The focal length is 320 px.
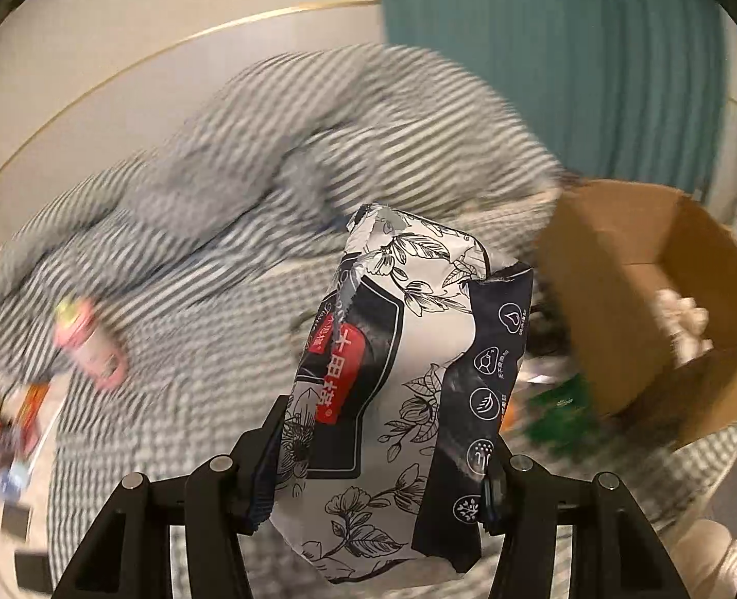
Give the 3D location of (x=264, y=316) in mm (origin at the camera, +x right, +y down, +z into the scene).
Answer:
(-148, 23, 437)

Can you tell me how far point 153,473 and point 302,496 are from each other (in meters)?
0.338

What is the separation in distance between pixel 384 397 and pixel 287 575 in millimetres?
243

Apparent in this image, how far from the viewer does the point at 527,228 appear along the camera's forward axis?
0.483 metres

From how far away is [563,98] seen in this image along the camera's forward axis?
1397 mm

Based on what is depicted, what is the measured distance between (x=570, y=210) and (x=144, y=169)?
56.9cm

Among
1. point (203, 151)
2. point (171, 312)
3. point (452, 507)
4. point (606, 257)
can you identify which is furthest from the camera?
point (171, 312)

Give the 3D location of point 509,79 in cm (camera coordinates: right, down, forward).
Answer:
(75.4, -121.1, 129.5)

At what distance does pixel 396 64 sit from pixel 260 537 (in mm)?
713

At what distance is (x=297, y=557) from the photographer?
7.79 inches

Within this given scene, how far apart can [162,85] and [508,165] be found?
4.032 feet

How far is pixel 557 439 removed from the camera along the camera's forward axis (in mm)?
241

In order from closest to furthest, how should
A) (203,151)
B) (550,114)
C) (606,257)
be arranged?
(606,257) < (203,151) < (550,114)

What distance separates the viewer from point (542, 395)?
27.6 centimetres

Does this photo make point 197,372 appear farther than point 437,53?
No

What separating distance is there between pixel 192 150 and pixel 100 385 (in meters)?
0.394

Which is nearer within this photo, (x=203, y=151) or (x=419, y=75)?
(x=203, y=151)

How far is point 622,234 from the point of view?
363mm

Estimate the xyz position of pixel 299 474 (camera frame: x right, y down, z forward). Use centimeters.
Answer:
(-1.9, 4.7, 7.6)

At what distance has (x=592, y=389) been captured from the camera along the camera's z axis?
0.245 m

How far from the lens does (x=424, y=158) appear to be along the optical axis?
0.447 meters

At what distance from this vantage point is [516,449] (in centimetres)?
25.3

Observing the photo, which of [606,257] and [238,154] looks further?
[238,154]
